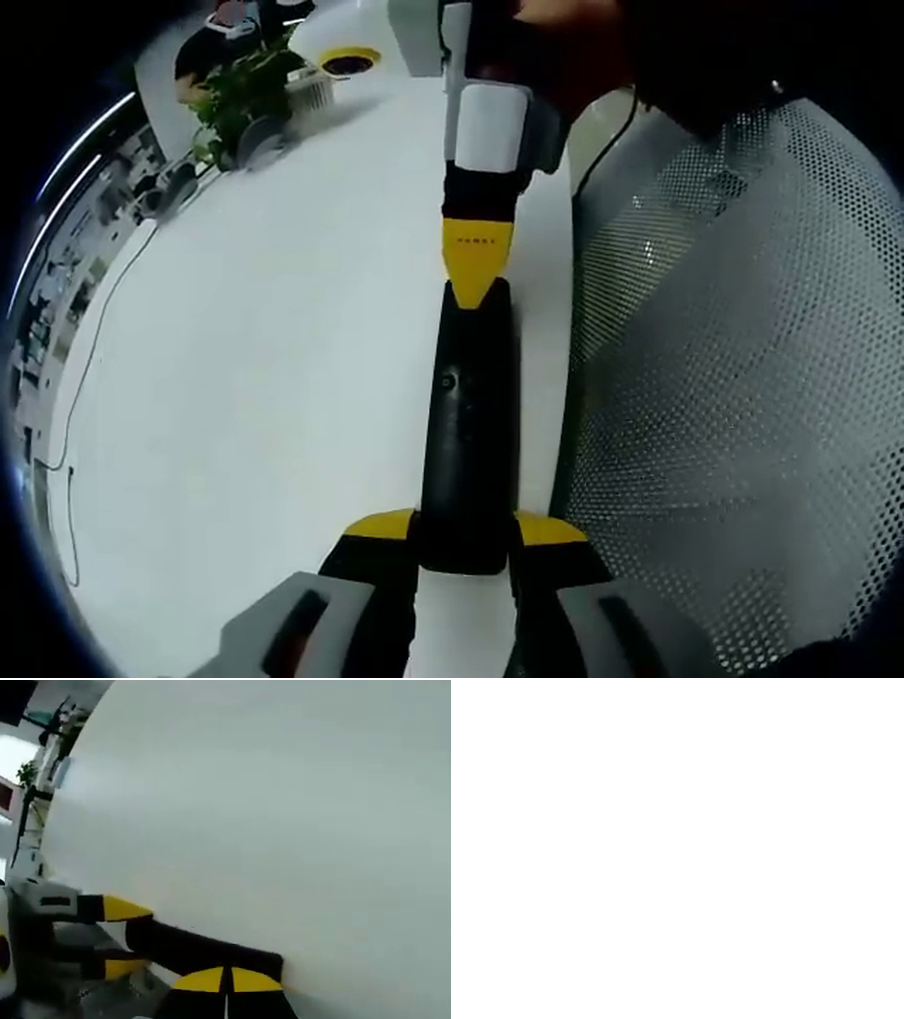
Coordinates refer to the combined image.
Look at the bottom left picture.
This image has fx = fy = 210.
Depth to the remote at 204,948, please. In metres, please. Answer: 0.138 metres
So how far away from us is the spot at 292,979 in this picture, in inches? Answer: 4.5 inches
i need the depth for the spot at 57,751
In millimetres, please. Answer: 1345 millimetres
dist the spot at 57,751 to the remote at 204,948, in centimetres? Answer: 219.3 centimetres
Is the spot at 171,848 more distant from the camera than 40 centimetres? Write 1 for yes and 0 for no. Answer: 0
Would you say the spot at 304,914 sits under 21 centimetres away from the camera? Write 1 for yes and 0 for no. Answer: 1
